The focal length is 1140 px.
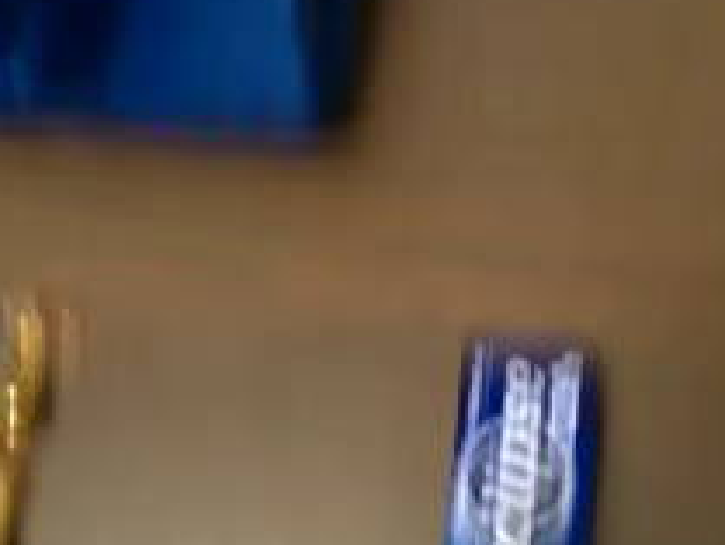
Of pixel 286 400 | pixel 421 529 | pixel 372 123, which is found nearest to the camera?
pixel 421 529

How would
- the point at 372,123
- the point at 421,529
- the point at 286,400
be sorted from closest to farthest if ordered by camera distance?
the point at 421,529
the point at 286,400
the point at 372,123

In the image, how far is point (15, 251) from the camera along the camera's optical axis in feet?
1.253

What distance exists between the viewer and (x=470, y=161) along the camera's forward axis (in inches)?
14.60

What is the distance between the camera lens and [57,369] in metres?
0.362

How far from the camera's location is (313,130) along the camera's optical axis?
13.94 inches

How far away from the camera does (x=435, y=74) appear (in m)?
0.387

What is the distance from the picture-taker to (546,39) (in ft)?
1.267

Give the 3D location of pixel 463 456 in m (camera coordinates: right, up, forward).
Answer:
(0.028, -0.050, 0.305)

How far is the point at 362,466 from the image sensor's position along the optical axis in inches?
13.13

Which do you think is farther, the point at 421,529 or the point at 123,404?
the point at 123,404

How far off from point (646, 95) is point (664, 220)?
0.047m

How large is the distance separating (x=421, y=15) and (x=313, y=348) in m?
0.127

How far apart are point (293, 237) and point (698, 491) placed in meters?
0.148

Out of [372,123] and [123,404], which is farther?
[372,123]

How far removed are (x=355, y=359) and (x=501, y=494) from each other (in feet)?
0.232

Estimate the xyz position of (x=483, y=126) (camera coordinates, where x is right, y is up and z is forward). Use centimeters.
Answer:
(4.1, 4.8, 37.5)

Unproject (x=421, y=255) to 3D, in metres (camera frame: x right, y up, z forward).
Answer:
(0.020, 0.005, 0.359)

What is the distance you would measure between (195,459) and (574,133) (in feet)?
0.518

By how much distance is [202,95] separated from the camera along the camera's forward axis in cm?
35.7

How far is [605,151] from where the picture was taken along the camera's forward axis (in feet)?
1.196

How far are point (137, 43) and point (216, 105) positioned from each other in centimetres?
6.5
